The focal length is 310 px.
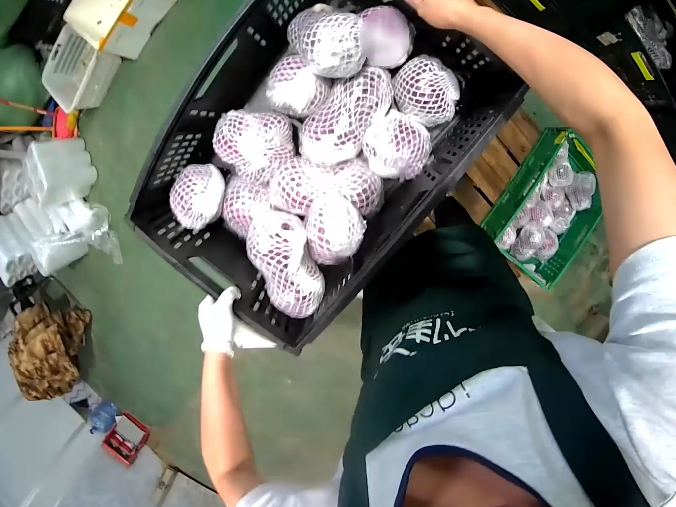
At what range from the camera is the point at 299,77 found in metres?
0.439

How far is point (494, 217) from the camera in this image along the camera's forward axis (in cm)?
114.6

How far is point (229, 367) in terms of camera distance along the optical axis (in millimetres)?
435

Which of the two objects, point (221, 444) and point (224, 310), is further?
point (224, 310)

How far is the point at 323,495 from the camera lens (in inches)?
8.11

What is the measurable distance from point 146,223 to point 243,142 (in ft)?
0.744

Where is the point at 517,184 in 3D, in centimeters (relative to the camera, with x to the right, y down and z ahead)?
(74.2, -27.9, 109.2)

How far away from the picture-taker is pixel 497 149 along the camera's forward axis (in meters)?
1.142

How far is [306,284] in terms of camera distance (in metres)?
0.523

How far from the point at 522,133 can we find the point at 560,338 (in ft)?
4.018

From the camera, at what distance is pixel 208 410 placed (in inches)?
15.19

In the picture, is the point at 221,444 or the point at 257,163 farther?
the point at 257,163

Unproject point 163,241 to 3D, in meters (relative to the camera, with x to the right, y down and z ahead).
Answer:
(-0.305, -0.017, 0.471)

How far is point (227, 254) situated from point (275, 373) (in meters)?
1.378

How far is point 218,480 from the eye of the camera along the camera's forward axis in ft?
1.041

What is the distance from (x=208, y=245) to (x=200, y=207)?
0.282 feet

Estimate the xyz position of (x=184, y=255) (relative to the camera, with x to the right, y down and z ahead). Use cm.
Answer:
(-27.2, 0.6, 49.3)

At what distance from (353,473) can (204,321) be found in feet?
1.109

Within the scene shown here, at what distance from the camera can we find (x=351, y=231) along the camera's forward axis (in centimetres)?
47.6

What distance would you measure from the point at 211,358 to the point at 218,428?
111 mm
